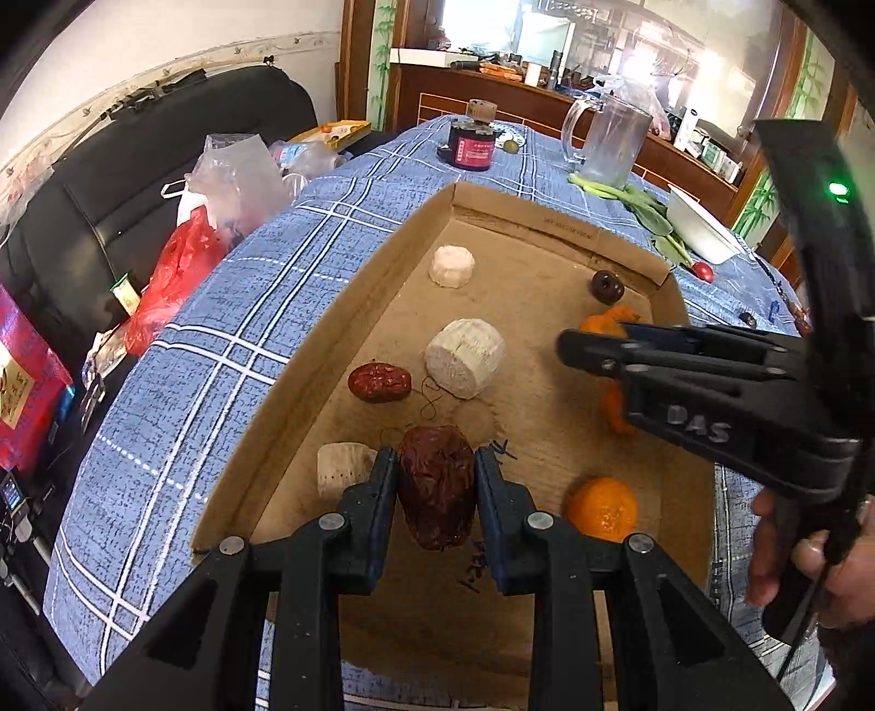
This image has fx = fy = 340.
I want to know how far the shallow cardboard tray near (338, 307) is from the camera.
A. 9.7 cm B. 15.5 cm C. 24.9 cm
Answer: B. 15.5 cm
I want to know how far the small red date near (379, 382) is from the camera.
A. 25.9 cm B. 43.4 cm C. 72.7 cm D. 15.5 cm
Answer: D. 15.5 cm
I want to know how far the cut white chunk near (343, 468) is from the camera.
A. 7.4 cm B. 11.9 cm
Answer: B. 11.9 cm
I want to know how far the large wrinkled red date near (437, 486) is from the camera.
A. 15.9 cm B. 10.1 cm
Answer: B. 10.1 cm
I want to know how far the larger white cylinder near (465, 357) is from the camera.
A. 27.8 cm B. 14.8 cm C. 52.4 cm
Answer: B. 14.8 cm
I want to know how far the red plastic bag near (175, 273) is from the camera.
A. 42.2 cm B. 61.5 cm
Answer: A. 42.2 cm
